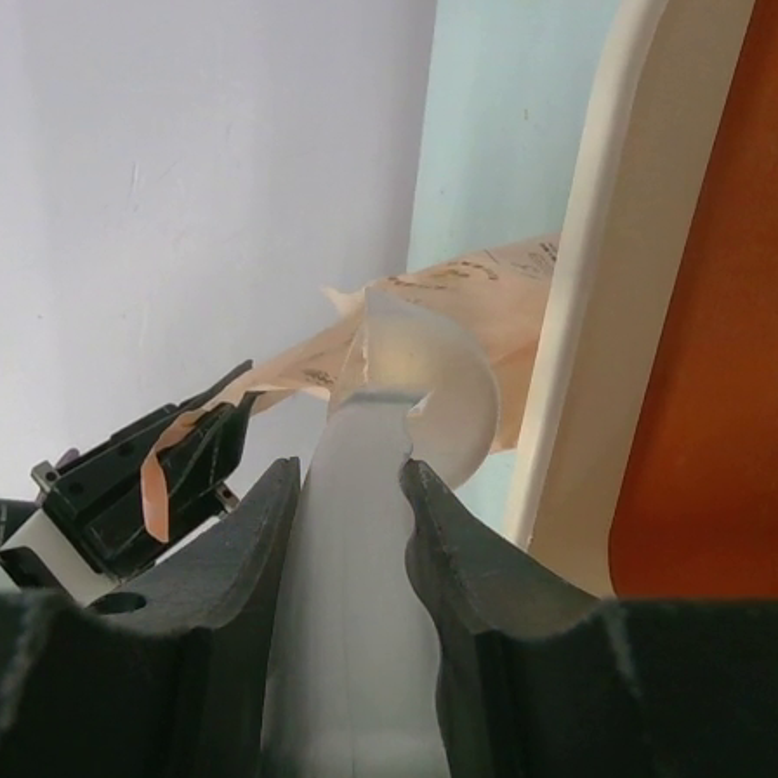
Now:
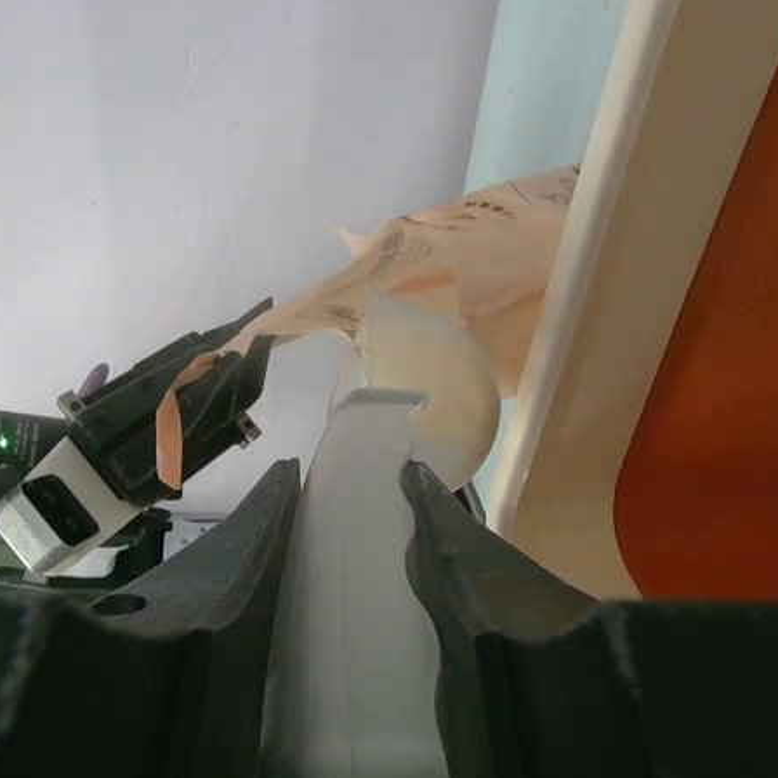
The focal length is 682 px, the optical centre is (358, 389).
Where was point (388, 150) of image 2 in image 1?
[330, 251]
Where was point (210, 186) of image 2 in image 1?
[159, 292]
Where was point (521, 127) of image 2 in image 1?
[458, 224]
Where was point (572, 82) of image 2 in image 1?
[503, 182]
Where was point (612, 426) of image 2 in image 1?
[601, 483]
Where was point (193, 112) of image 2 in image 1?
[141, 222]
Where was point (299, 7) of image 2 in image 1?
[241, 125]
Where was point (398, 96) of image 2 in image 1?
[337, 201]
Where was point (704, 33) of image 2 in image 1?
[656, 128]
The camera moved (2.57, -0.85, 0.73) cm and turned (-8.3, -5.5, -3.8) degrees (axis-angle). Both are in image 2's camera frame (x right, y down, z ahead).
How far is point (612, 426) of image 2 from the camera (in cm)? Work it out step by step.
Same point in image 1: (601, 483)
Lens distortion: small
Corrected for the turn = (601, 483) rotated by (8.3, 5.5, 3.8) degrees = (671, 404)
Parallax in x = 671 - 612 = 59 px
Pixels from centre = 671 - 358 = 313 px
Depth = (focal length * move right - pixels from centre * move ahead) / parallax = (682 * 2.57 - 313 * 0.73) / 59 = (1752.74 - 228.49) / 59 = 1524.25 / 59 = 25.8 cm
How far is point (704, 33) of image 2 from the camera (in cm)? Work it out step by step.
Same point in image 1: (656, 128)
Lens distortion: small
Corrected for the turn = (656, 128) rotated by (8.3, 5.5, 3.8) degrees = (785, 15)
Parallax in x = 785 - 704 = 81 px
Pixels from centre = 785 - 358 = 427 px
Depth = (focal length * move right - pixels from centre * move ahead) / parallax = (682 * 2.57 - 427 * 0.73) / 81 = (1752.74 - 311.71) / 81 = 1441.03 / 81 = 17.8 cm
